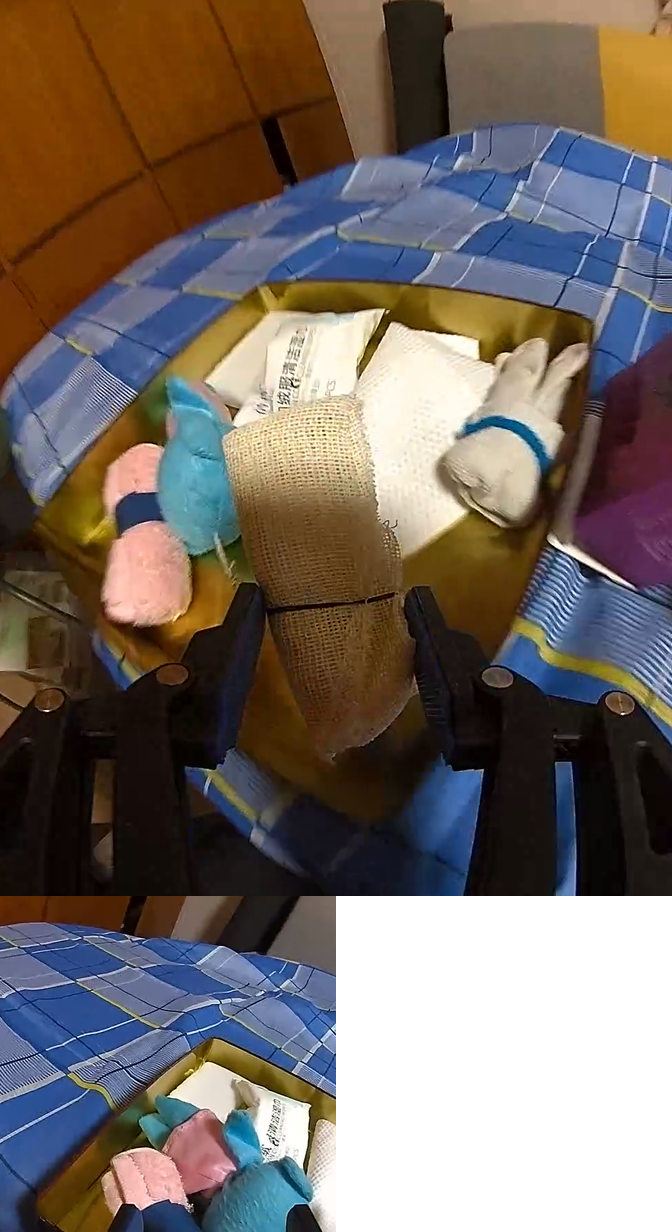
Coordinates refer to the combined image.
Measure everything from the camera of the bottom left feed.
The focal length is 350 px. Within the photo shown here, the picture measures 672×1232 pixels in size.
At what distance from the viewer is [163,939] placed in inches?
31.75

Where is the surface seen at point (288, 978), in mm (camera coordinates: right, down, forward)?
(299, -226, 836)

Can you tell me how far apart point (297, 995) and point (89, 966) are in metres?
0.456

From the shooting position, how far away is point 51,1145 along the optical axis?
0.250 meters

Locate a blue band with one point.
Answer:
(168, 1225)

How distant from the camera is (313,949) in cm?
99.8

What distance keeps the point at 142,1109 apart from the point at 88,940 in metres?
0.538

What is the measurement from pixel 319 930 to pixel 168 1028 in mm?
815

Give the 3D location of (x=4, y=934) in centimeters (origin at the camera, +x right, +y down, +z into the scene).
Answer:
(-32.8, -26.5, 61.1)

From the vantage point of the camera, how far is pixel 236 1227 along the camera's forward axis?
179 millimetres

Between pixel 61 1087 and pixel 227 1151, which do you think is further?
pixel 61 1087

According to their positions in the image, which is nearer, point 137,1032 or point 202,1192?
point 202,1192

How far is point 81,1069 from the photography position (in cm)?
33.5

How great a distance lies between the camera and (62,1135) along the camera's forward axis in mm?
261

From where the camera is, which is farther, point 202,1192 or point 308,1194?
point 202,1192

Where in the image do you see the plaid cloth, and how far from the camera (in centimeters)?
(6, 1040), 33.9 centimeters

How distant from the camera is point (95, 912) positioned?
103.2 cm

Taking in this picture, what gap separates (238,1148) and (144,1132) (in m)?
0.086

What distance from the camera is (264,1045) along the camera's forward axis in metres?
0.497
